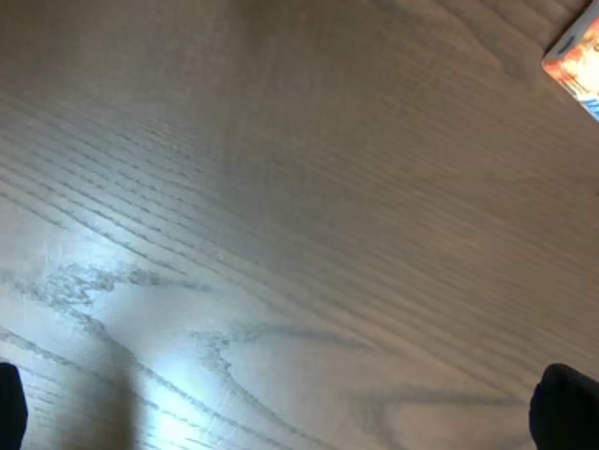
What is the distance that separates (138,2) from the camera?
264mm

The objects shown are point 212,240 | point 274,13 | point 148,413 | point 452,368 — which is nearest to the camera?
point 274,13

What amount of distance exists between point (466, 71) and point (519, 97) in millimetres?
36

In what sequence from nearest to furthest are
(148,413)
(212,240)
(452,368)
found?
(212,240)
(148,413)
(452,368)

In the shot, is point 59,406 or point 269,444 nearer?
point 59,406

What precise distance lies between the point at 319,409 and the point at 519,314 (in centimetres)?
14.1

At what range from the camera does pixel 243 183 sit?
0.973 feet

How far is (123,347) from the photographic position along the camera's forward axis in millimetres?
311

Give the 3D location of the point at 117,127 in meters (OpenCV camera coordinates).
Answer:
(-0.097, -0.052, 0.278)

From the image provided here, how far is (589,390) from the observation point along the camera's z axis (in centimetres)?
8.3

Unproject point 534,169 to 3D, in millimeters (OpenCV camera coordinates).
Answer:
(140, -33, 323)

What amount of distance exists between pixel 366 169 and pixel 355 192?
1.5cm

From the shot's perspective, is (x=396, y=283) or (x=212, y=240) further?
(x=396, y=283)

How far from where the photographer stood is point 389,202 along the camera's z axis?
12.34 inches

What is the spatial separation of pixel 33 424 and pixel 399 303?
0.760 ft

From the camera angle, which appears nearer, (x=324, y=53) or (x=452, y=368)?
(x=324, y=53)

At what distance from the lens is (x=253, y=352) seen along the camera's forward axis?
325mm

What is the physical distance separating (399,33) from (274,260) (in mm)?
144

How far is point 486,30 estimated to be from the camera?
29.6 centimetres

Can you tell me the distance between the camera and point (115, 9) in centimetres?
26.3

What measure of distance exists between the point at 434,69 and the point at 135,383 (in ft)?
0.825

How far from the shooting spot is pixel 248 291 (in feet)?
1.030

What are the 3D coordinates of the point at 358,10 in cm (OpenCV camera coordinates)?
(3.1, -11.5, 28.2)
